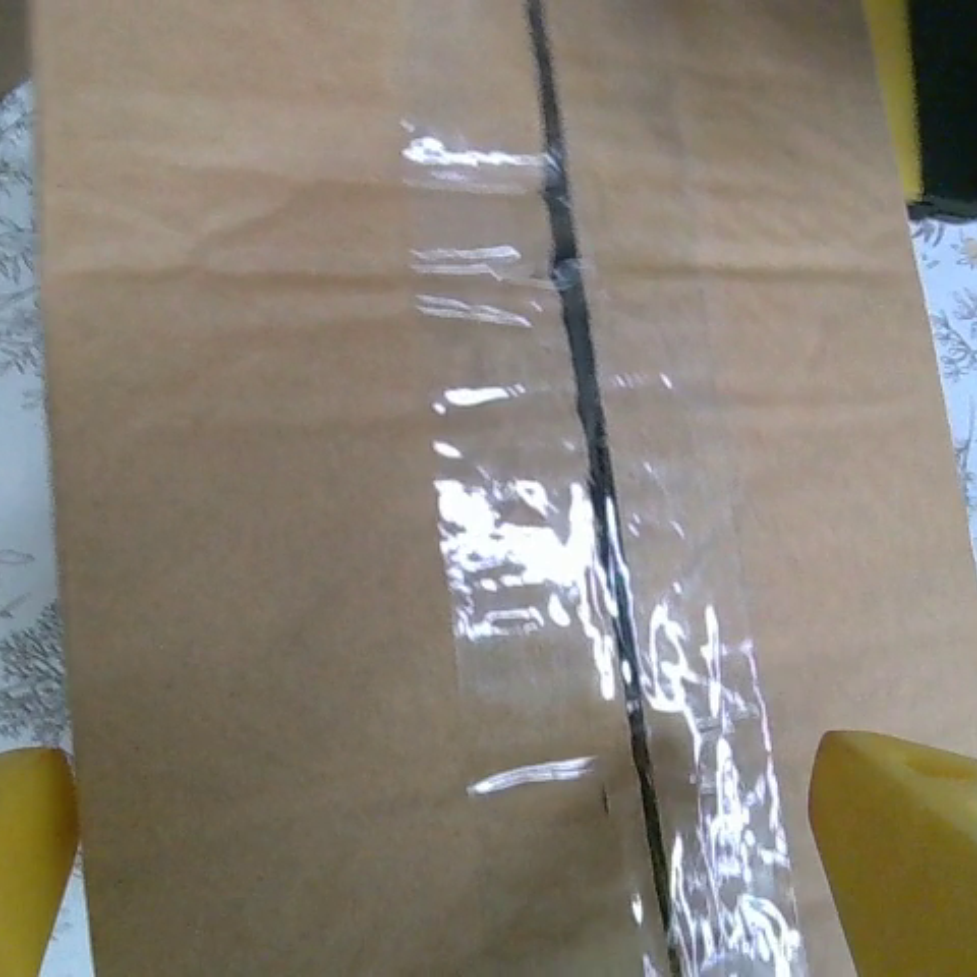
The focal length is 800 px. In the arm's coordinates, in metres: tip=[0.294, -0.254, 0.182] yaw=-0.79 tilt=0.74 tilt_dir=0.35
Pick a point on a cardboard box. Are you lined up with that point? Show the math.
Cardboard box: at (355, 758)
Spot straight below the gripper: (432, 778)
Error right in the picture ≈ -0.009 m
Error up in the picture ≈ 0.003 m
Picture right, in the arm's axes = (cos(yaw), sin(yaw)) = (cos(-0.79), sin(-0.79)) = (0.704, -0.710)
Picture up, in the arm's axes = (-sin(yaw), cos(yaw)) = (0.710, 0.704)
Move = error right × picture right + error up × picture up = -0.009 × (0.704, -0.710) + 0.003 × (0.710, 0.704) = (-0.004, 0.009) m
New position = tip + move = (0.294, -0.254) + (-0.004, 0.009) = (0.290, -0.245) m
Length of the move = √((-0.004)² + 0.009²) = 0.010 m
Lined up (within 0.02 m)? 0.010 < 0.02, so yes
